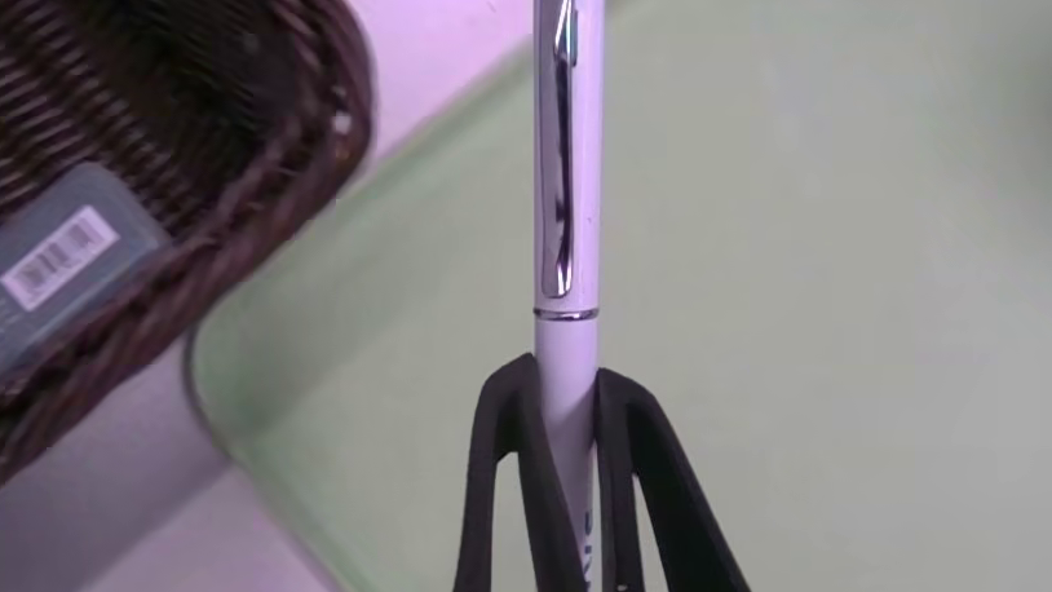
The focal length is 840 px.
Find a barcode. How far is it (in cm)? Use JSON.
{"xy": [60, 259], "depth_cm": 24.4}
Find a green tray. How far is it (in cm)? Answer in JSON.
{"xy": [902, 340], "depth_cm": 27.0}
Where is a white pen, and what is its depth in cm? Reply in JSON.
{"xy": [566, 145], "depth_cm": 9.6}
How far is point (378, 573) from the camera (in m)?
0.266
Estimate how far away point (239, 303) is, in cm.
27.0
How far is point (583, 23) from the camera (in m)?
0.092
